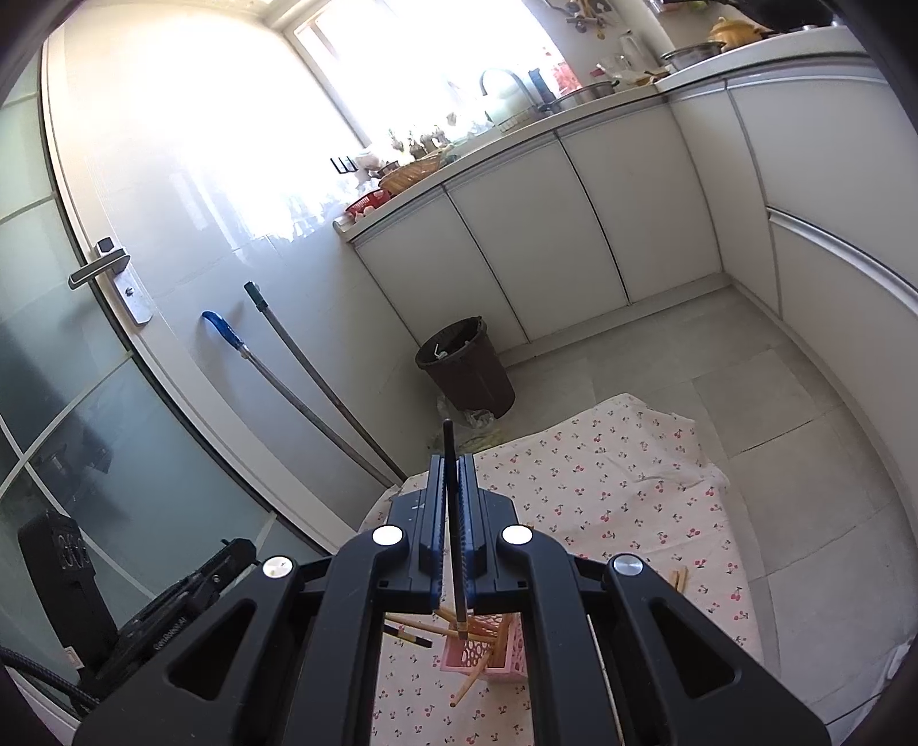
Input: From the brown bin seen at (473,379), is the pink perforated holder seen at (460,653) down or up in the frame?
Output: Down.
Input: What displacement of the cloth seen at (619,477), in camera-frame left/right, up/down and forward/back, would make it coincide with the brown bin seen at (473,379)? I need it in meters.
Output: Left 0.178 m, up 0.142 m, forward 0.649 m.
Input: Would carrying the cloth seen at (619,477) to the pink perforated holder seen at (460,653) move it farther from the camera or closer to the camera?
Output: Closer.
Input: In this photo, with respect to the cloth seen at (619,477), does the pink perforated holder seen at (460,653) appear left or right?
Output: Left.
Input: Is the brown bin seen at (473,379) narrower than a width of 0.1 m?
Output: No.
